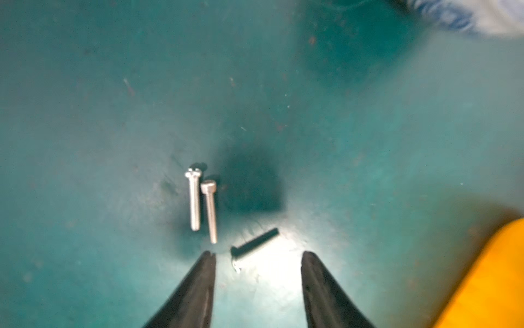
Is the screw at (208,187) sitting left or right of the fingertips? Tell me briefly.
Answer: I'm going with left.
What distance is the screw at (208,187) from the camera at? Answer in mm. Tell me briefly.
Answer: Depth: 102 millimeters.
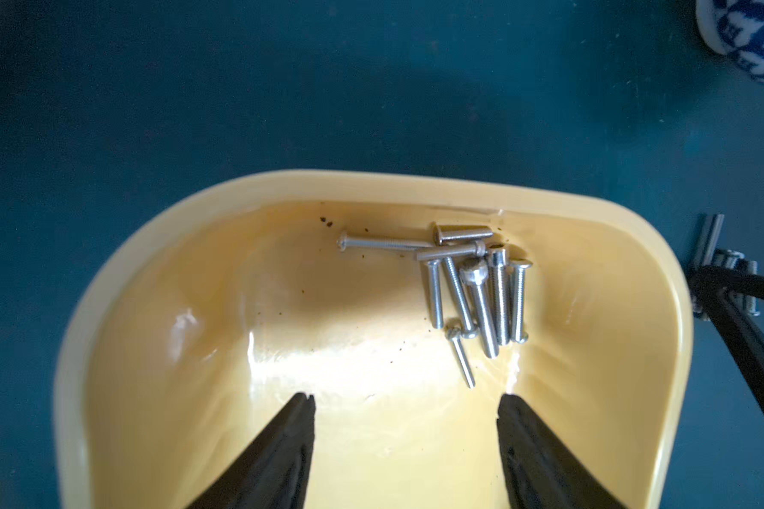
Is the screw at (518,264) sitting left or right of the fingertips? Tell me briefly.
Answer: I'm going with right.
What distance is the screw at (518,264) from the camera at? Answer in mm. Tell me briefly.
Answer: Depth: 134 millimeters.
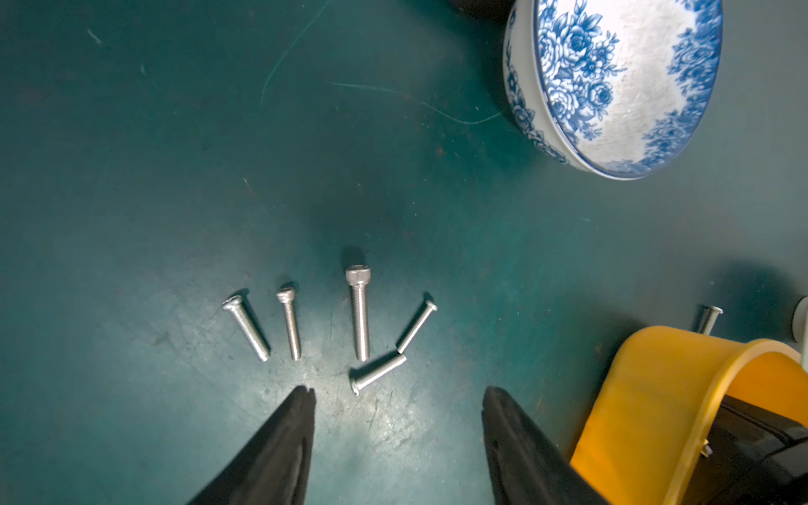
Is the thin screw at (430,307) sitting left or right of the fingertips? Tell me briefly.
Answer: I'm going with right.
What distance is the thin screw at (430,307) from the camera at? Answer in mm. Tell me briefly.
Answer: Depth: 164 millimeters.
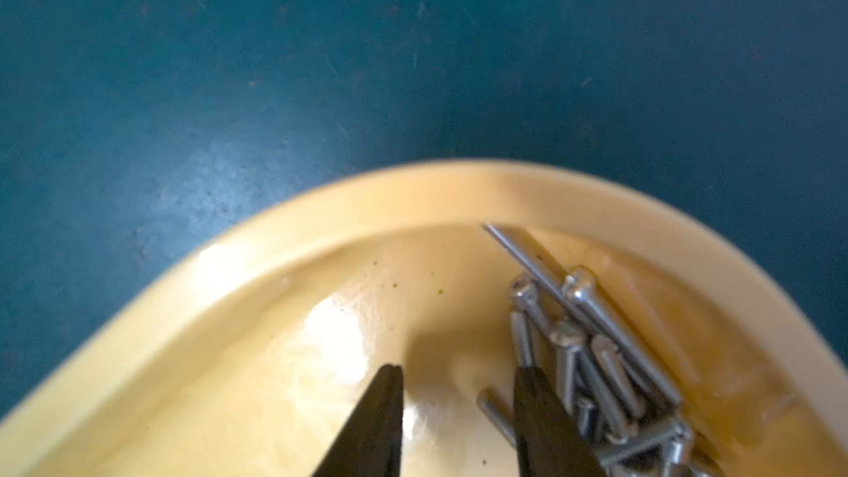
Is the screw at (580,291) sitting left or right of the fingertips? Tell me briefly.
Answer: I'm going with right.
What distance is the screw at (580,291) from the camera at? Answer in mm. Tell me briefly.
Answer: Depth: 94 millimeters.
